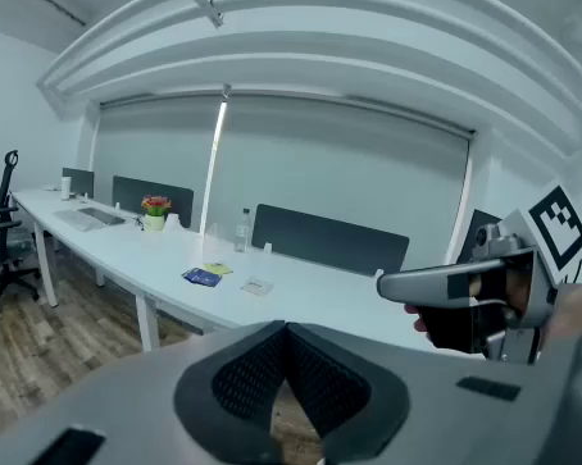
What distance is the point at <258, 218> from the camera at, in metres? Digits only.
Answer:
0.999
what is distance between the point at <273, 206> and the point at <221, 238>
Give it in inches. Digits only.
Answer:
12.3
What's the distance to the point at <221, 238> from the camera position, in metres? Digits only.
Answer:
0.936
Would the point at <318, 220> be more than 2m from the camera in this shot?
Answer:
No
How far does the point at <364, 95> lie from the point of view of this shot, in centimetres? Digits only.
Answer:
102.6
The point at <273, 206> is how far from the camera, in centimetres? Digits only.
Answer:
97.7
